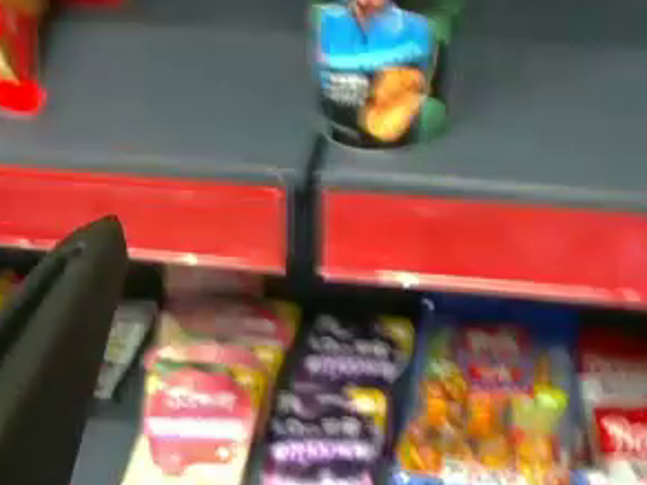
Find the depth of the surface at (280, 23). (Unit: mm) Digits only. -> 456
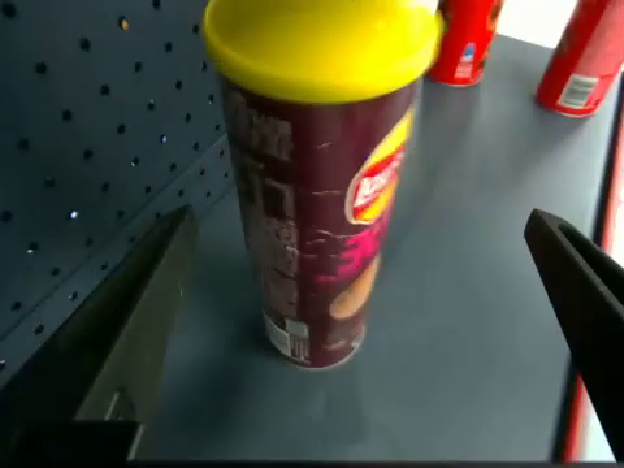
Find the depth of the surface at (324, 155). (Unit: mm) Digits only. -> 135
